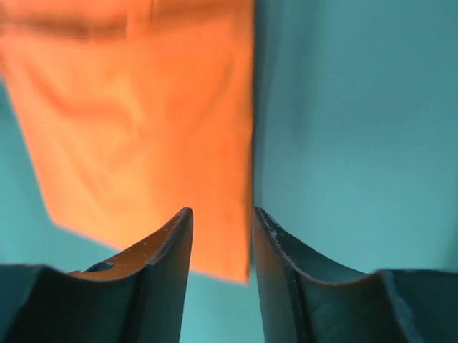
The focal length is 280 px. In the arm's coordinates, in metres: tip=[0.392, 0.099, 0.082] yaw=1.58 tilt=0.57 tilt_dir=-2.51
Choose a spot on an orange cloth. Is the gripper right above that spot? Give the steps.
Orange cloth: pixel (129, 91)
Spot straight below the gripper: (251, 171)
Error right in the picture ~ -0.076 m
Error up in the picture ~ 0.055 m
Picture right, in the arm's axes = (cos(yaw), sin(yaw)) = (cos(1.58), sin(1.58)) = (-0.009, 1.000)
Picture up, in the arm's axes = (-sin(yaw), cos(yaw)) = (-1.000, -0.009)
Move = error right * picture right + error up * picture up = -0.076 * (-0.009, 1.000) + 0.055 * (-1.000, -0.009) = (-0.054, -0.076) m
Goal = tip + move = (0.392, 0.099) + (-0.054, -0.076) = (0.338, 0.023) m
Distance to move = sqrt((-0.054)**2 + (-0.076)**2) = 0.093 m
Lined up (within 0.02 m)? 0.093 >= 0.02, so no
